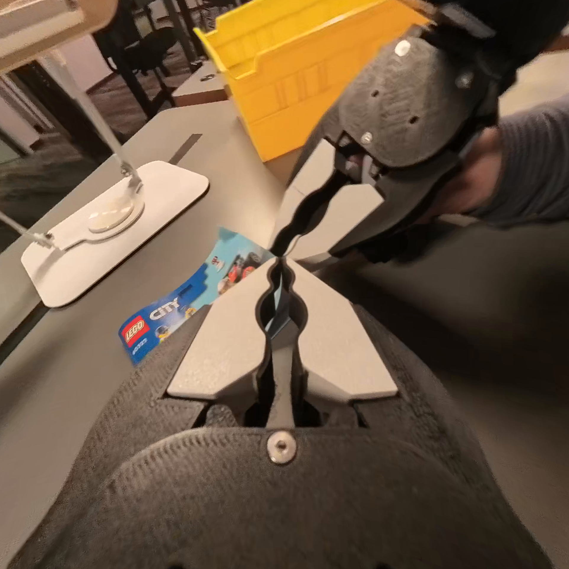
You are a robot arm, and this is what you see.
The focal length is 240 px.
Pixel (78, 155) vs pixel (479, 270): is the first one nearer the camera?
No.
Tell me whether pixel (404, 380) is closer to the camera than pixel (363, 85).
Yes.
Next: depth of pixel (46, 194) minus depth of pixel (318, 422). No need to be exact.
194 cm.
How far is pixel (73, 130) from me, looking through this camera? No need to be exact.
193 cm.
How much is the distance from pixel (404, 380) to pixel (73, 130)? No need to be exact.
284 cm.
